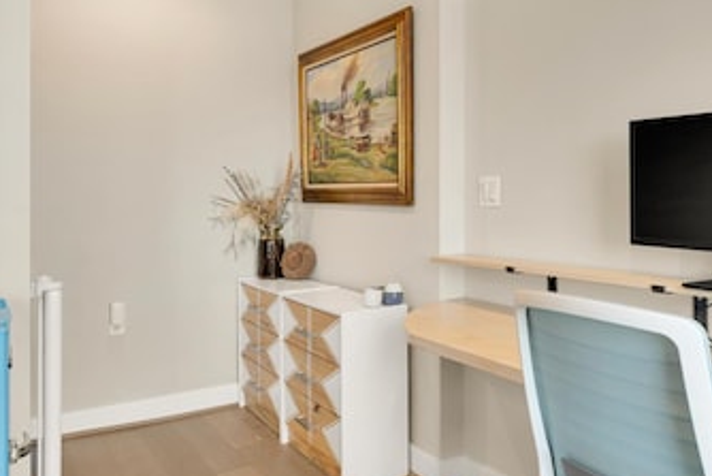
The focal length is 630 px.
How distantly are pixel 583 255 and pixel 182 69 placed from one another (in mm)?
2551

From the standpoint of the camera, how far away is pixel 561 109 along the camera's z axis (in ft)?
7.16

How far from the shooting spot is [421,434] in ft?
9.11

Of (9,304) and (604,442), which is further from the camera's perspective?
(9,304)

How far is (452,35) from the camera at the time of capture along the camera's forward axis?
2617mm

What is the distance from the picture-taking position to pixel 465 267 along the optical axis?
2682 millimetres

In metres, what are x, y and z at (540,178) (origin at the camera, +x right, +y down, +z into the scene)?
(0.70, -0.23, 2.28)

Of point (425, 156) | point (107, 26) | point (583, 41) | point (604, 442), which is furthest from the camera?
point (107, 26)

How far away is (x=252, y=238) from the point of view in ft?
12.8

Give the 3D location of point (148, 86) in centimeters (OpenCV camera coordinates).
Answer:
(-112, -84, 357)

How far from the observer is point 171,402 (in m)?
3.68

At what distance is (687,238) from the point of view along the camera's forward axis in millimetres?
1635

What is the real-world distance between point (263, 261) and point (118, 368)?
3.09 feet

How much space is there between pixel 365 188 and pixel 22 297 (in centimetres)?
153

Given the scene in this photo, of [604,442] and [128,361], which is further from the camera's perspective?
[128,361]

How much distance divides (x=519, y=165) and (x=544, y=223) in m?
0.26

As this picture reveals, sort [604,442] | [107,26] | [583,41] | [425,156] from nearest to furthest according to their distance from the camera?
1. [604,442]
2. [583,41]
3. [425,156]
4. [107,26]

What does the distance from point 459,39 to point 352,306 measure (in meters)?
1.25

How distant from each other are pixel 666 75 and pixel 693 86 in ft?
0.34

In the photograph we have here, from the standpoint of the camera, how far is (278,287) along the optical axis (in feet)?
11.3

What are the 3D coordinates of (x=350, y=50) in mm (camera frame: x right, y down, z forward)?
(-14, -982, 3250)

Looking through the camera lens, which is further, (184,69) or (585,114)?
(184,69)

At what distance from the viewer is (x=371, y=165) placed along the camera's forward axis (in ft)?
10.2
